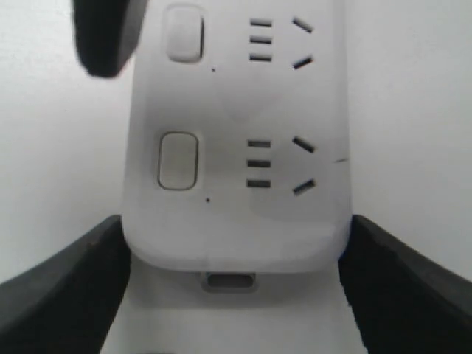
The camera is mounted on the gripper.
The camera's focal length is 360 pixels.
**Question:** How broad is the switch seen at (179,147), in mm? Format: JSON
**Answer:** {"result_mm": 11}

